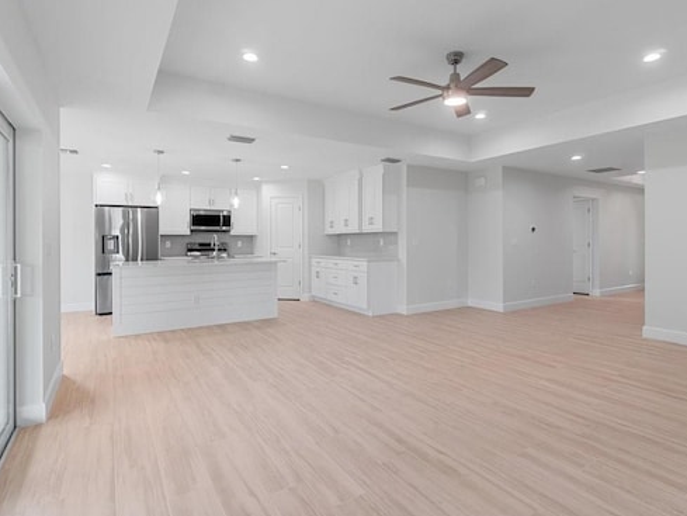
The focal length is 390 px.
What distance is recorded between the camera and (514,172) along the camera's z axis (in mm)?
6548

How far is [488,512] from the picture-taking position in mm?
1733

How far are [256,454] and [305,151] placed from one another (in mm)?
4135

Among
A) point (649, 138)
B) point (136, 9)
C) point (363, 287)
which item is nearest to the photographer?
point (136, 9)

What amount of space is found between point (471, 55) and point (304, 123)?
206cm

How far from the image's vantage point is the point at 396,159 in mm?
5950

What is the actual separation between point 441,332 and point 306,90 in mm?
3388

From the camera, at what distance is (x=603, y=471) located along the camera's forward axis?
1.98 meters

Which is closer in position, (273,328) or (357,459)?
(357,459)

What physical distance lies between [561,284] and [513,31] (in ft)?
18.8

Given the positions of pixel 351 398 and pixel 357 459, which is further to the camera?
pixel 351 398

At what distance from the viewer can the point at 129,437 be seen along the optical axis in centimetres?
254

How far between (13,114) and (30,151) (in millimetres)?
355

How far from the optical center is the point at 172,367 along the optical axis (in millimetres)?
3891

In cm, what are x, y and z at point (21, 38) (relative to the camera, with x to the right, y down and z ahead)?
(-172, -119, 218)

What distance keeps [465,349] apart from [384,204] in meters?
2.99

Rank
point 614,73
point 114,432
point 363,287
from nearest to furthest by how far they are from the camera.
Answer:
point 114,432, point 614,73, point 363,287

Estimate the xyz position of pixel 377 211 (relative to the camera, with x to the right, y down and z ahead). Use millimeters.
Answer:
(595, -801, 6589)

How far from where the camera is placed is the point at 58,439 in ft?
8.39

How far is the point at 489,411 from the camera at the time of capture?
2734 mm

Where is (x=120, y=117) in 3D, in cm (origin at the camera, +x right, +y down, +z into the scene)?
(-227, -144, 409)

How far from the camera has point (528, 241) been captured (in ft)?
22.2

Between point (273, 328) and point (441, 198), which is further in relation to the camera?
point (441, 198)
